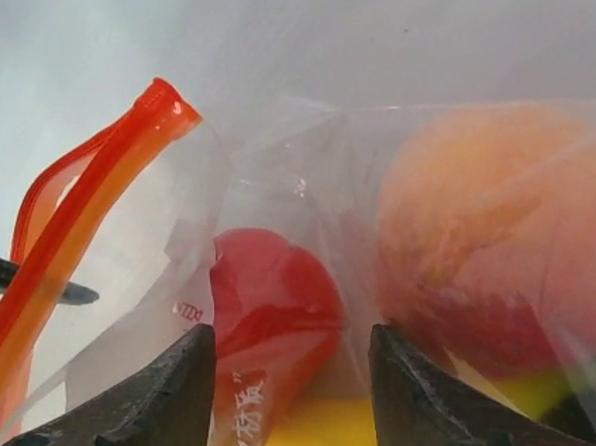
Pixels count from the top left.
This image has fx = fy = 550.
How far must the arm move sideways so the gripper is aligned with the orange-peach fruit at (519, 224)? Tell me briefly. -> Probably 6.6 centimeters right.
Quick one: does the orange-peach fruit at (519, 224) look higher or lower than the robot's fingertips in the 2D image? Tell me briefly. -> In the 2D image, the orange-peach fruit at (519, 224) appears higher than the robot's fingertips.
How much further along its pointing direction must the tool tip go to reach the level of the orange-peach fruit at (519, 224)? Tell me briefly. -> Close to 2.9 centimeters.
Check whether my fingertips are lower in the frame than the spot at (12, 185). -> Yes.
